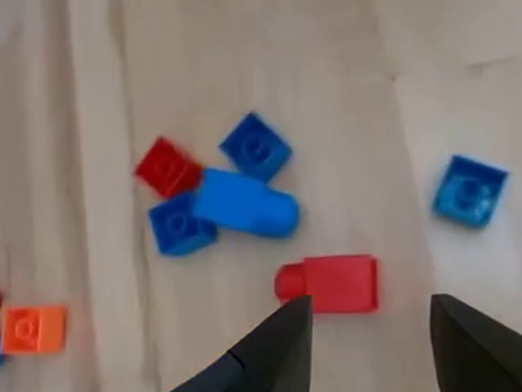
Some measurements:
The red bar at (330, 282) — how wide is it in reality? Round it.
About 3 centimetres across.
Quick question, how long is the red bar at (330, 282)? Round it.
Approximately 6 centimetres.
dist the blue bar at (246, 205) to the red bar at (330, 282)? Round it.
Looks like 7 centimetres.
